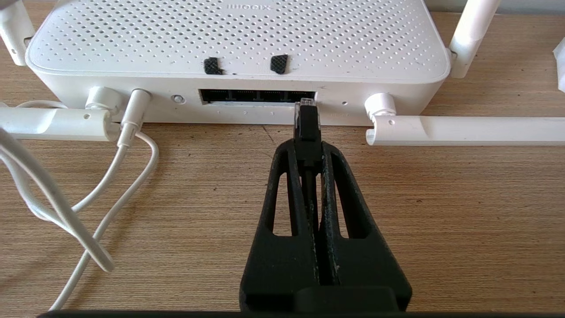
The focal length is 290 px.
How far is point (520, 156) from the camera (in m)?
0.15
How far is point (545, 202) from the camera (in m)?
0.14
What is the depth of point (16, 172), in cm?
11.7
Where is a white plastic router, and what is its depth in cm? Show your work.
Location: (371, 63)
Edges: (34, 72), (466, 72)
Span in pixels = 466 - 34 = 432 px
Real span ~ 21.3 cm
Distance = focal length * real span / span in pixels = 290 * 21.3 / 432 = 14.3 cm
